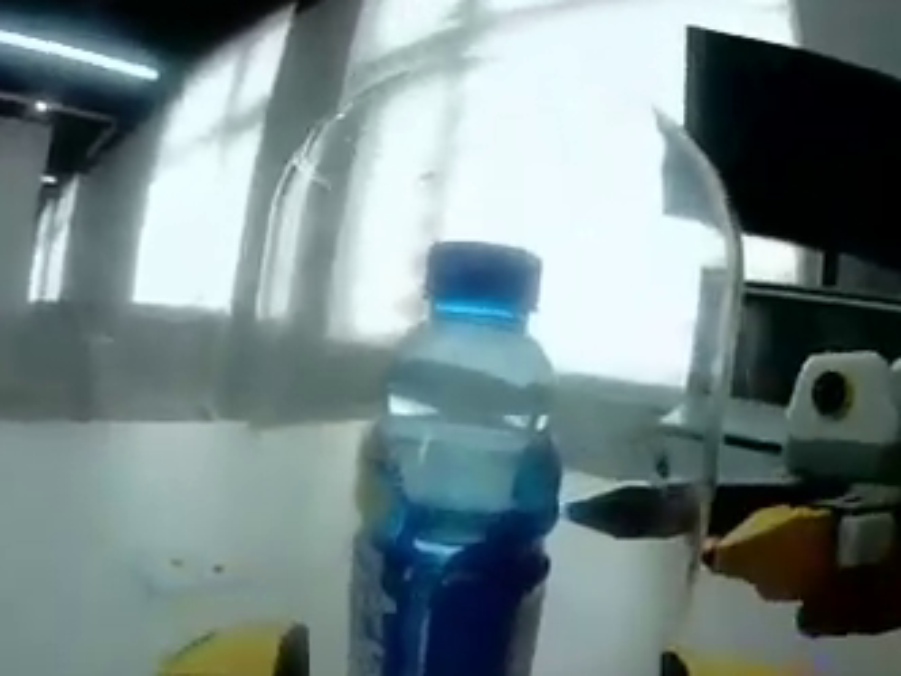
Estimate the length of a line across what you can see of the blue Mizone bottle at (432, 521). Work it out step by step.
Actual size ≈ 6.0 cm
Edges: (361, 517), (550, 530)
Size in the image = √((550 - 361)² + (530 - 517)²) = 189 px
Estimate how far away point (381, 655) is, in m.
0.174
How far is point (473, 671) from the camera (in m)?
0.169
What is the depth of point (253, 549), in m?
0.449
